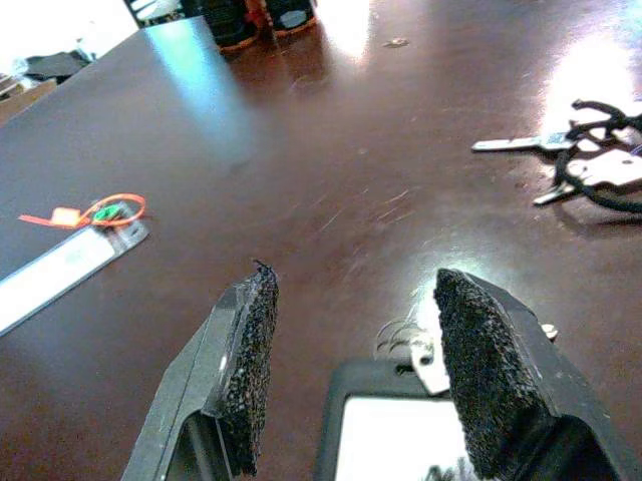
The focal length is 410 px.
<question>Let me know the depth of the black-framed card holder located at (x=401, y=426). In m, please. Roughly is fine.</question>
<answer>0.15 m.</answer>
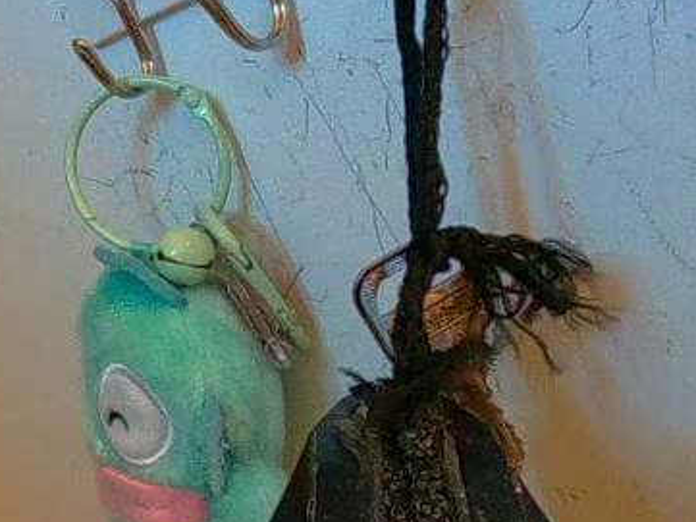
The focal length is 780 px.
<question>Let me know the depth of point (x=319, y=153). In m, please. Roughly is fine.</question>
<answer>0.16 m.</answer>
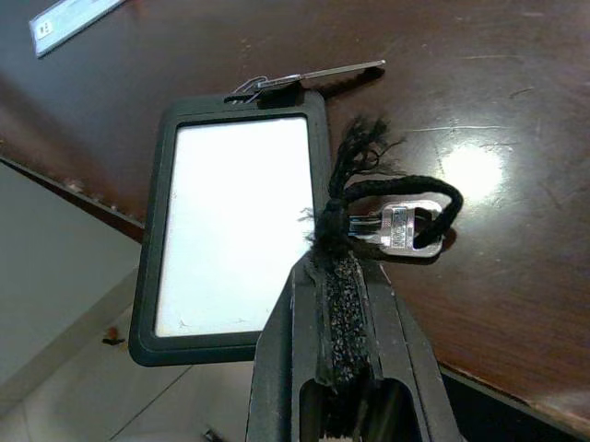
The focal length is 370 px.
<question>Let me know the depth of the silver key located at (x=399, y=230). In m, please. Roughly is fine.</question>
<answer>0.12 m.</answer>
